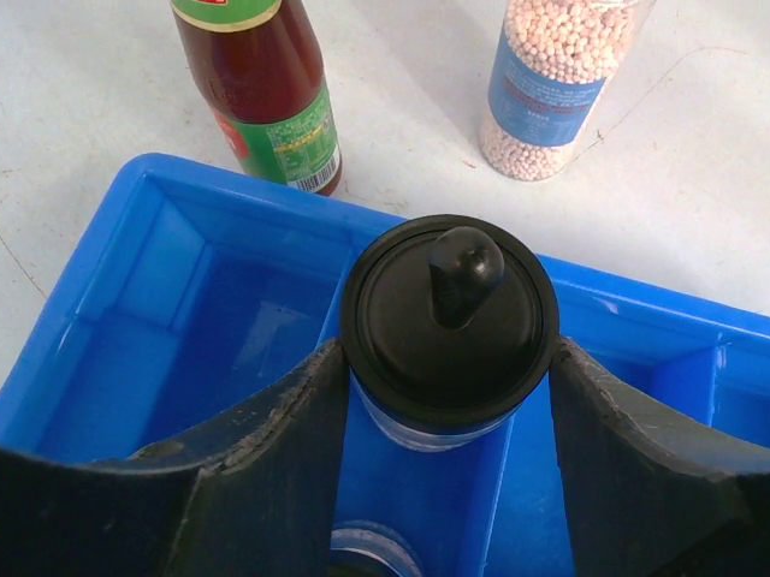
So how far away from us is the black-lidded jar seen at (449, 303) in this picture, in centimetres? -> 11.5cm.
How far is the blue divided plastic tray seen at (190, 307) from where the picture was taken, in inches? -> 10.2in.
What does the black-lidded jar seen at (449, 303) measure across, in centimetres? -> 5.8cm.
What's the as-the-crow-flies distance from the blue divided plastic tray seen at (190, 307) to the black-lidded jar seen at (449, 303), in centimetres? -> 19.5cm.
